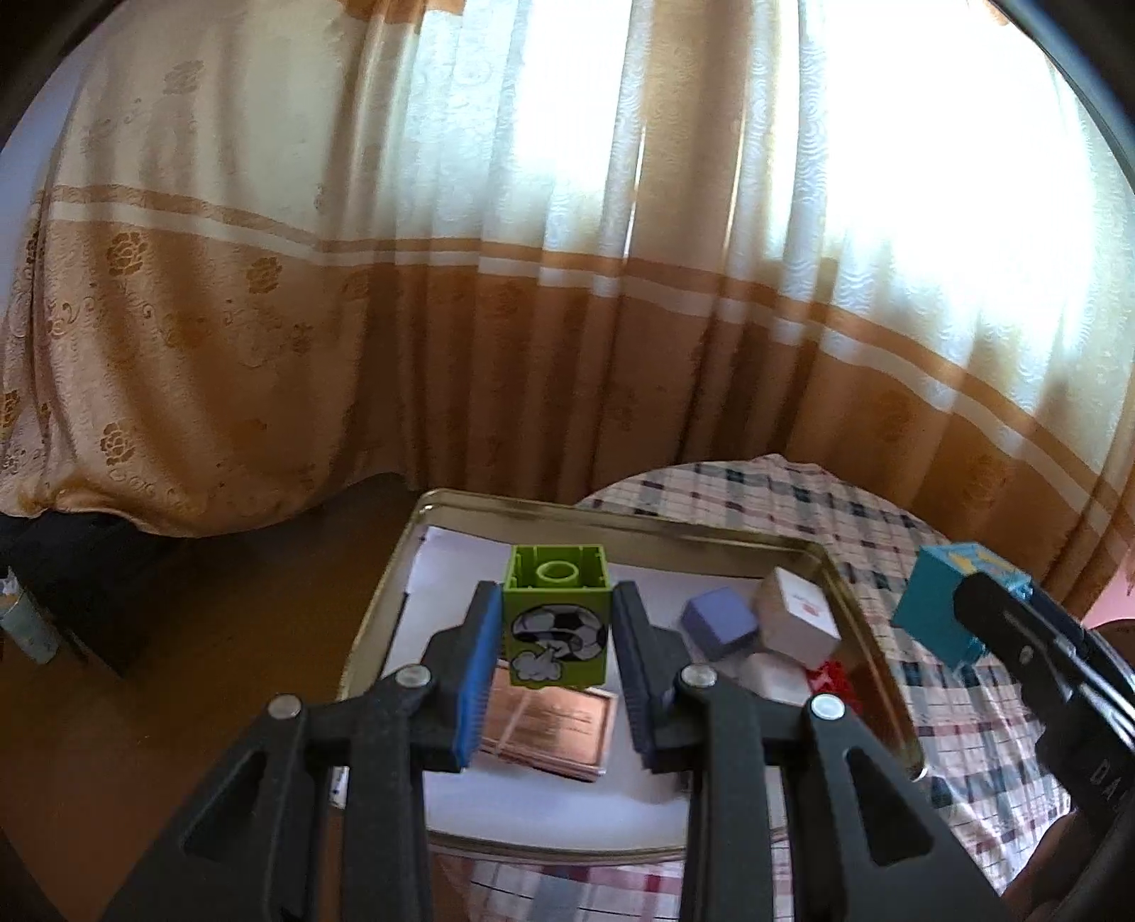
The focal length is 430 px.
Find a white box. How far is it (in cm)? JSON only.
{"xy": [798, 625], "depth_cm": 20.2}
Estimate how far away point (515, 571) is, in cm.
13.2
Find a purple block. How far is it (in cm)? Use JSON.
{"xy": [718, 622], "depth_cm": 23.7}
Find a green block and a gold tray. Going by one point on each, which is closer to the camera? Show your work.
Green block: pixel (557, 590), depth ≈ 11.9 cm
Gold tray: pixel (652, 542), depth ≈ 28.2 cm
Comparison: 11.9 < 28.2
Closer to the camera: green block
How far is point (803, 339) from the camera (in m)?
0.494
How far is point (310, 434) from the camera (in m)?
0.924
